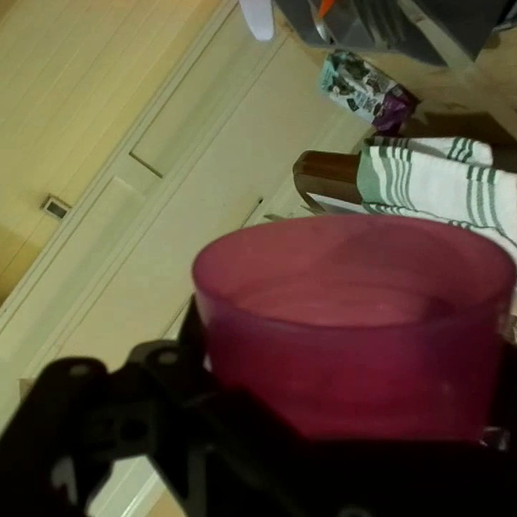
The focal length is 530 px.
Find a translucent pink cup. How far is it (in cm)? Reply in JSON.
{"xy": [337, 363], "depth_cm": 11.3}
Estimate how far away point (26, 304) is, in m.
1.847
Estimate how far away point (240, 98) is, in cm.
200.2
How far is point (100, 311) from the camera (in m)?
1.943
